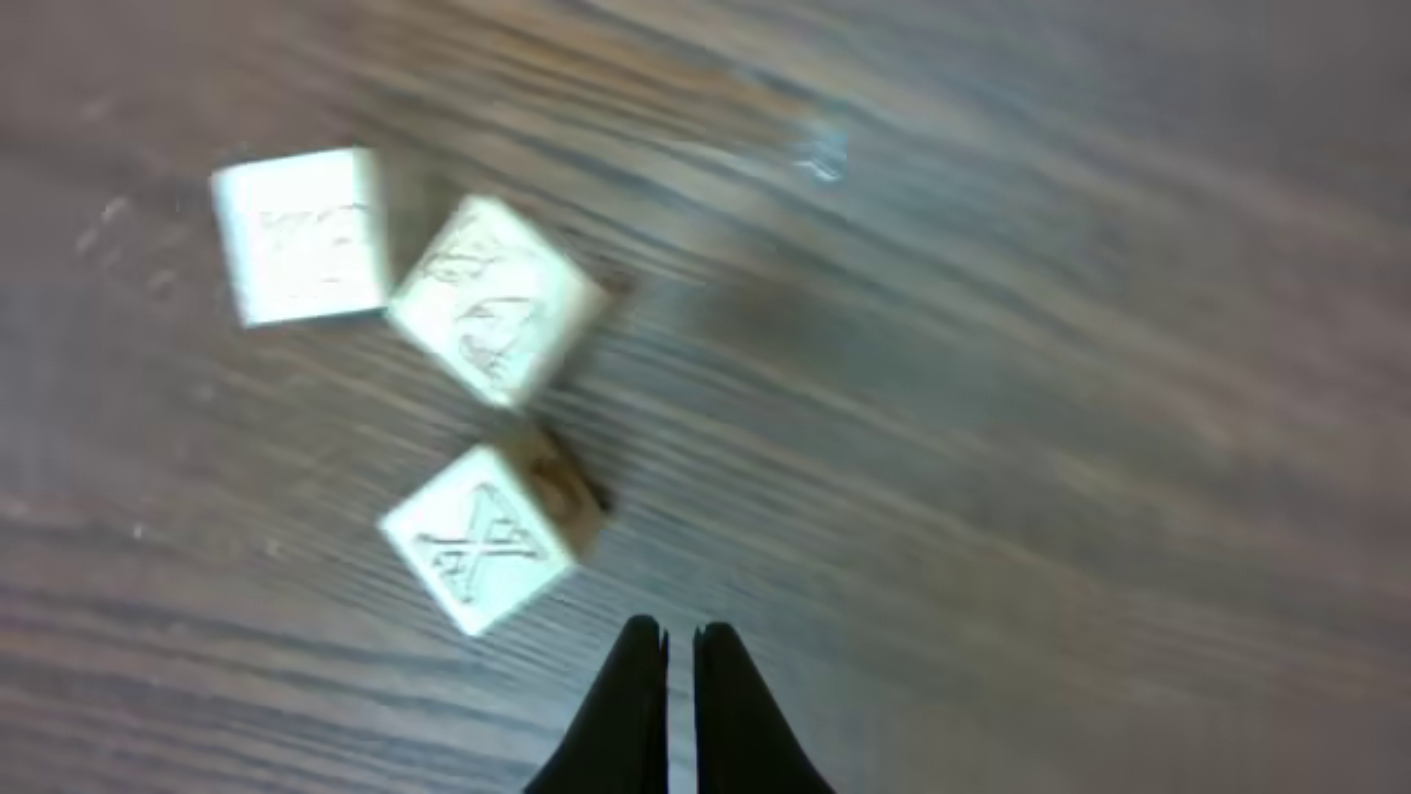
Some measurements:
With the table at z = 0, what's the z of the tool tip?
7.3 cm
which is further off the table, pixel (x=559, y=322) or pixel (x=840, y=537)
pixel (x=559, y=322)
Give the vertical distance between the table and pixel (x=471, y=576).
3.0 cm
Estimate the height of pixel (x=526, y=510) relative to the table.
3.0 cm
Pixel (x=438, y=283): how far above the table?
3.0 cm
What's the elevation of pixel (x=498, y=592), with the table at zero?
3.0 cm
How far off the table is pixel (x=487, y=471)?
3.0 cm
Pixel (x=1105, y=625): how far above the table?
0.0 cm
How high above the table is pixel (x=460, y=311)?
3.1 cm
